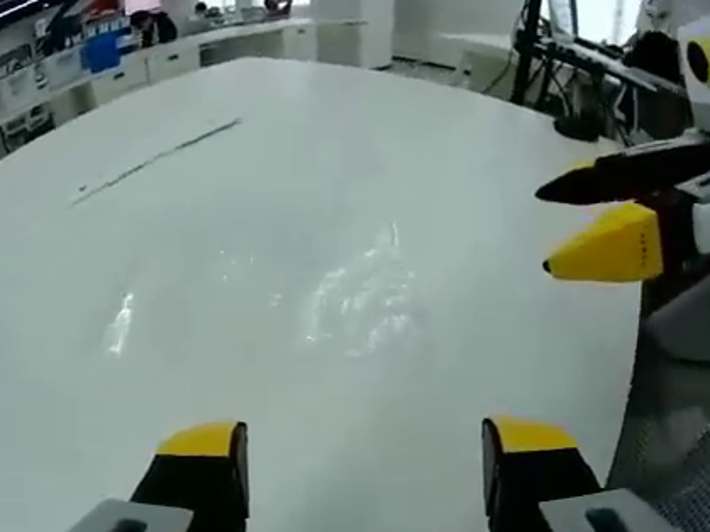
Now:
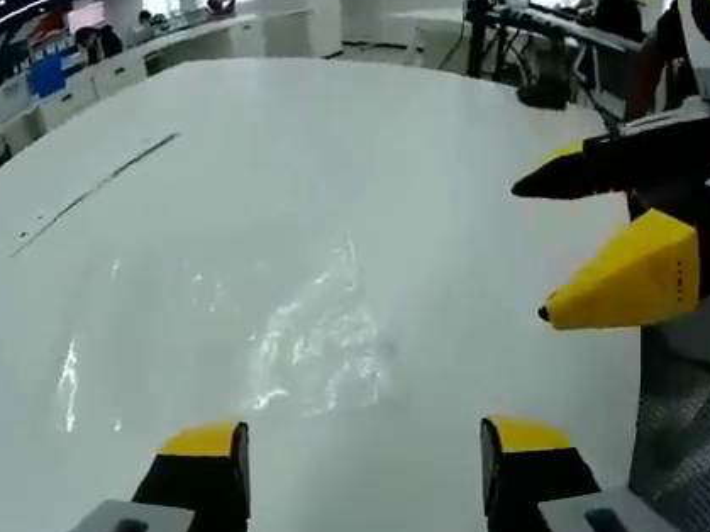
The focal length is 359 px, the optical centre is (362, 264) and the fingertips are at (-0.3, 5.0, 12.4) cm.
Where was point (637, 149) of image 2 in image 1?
[637, 167]
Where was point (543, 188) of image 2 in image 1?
[561, 195]
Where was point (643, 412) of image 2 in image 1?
[631, 404]
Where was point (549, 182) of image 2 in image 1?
[567, 190]
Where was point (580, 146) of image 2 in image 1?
[593, 162]
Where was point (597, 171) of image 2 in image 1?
[605, 184]
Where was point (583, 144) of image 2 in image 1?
[596, 161]
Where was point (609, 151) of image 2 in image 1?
[615, 168]
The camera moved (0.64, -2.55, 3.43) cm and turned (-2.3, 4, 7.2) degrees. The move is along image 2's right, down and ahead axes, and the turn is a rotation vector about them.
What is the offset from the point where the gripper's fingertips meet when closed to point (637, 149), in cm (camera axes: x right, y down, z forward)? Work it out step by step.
Match in image 1: (637, 167)
Lens distortion: too large to triangulate
Depth by eye ≈ 13.4 cm
Right of the camera ≈ 13.9 cm
Down from the camera ≈ -5.8 cm
Offset = (right, down, depth) - fingertips = (13.9, -5.8, 13.4) - (-0.3, 5.0, 12.4) = (14.2, -10.8, 1.0) cm
If I closed now, would that point be between the fingertips? no
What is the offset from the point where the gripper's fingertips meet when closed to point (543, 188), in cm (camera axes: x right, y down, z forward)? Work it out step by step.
Match in image 1: (561, 195)
Lens distortion: too large to triangulate
Depth by eye ≈ 17.3 cm
Right of the camera ≈ 9.8 cm
Down from the camera ≈ -4.1 cm
Offset = (right, down, depth) - fingertips = (9.8, -4.1, 17.3) - (-0.3, 5.0, 12.4) = (10.1, -9.1, 4.9) cm
If I closed now, would that point be between the fingertips? no
